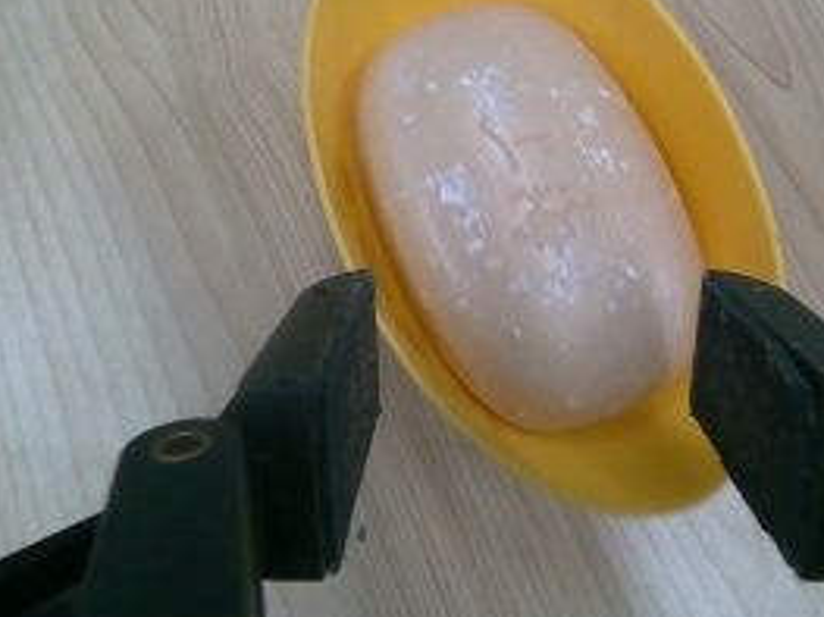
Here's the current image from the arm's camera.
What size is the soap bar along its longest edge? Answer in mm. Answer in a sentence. The maximum extent of the soap bar is roughly 86 mm.
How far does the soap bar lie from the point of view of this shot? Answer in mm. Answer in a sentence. The soap bar has a depth from the camera of 128 mm.
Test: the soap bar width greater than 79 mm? no
